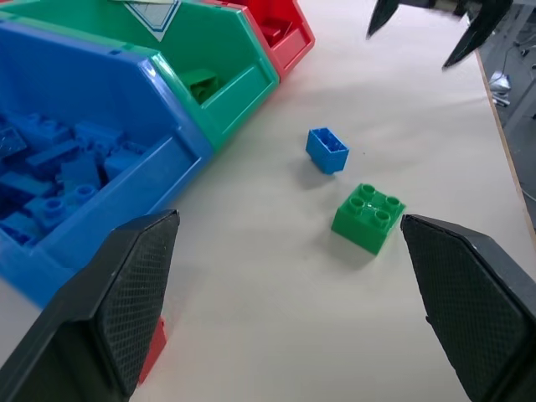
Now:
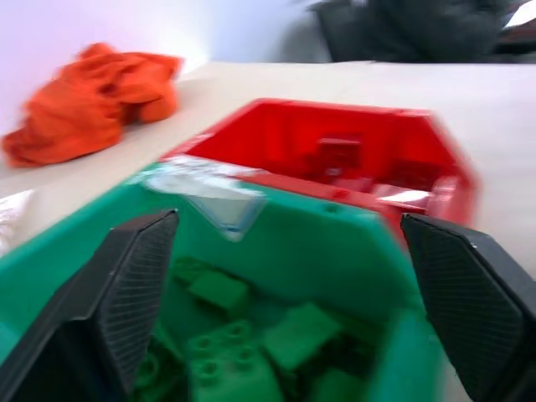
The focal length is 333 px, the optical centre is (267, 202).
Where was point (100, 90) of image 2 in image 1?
out of view
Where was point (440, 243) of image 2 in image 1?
on the gripper
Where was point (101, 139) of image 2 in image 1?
out of view
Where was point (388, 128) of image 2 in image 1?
out of view
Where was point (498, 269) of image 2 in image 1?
on the gripper
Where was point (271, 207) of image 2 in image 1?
[208, 11]
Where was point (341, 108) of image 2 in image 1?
out of view
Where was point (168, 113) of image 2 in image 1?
out of view
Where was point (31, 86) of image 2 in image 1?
out of view
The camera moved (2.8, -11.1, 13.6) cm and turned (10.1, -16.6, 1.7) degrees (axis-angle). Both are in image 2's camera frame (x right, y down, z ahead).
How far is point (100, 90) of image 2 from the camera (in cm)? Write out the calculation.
Match in image 1: out of view, so can't triangulate
Depth ≈ 45.4 cm
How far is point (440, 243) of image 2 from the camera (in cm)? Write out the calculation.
Match in image 1: it moves with the camera, so can't triangulate
Depth ≈ 8.0 cm
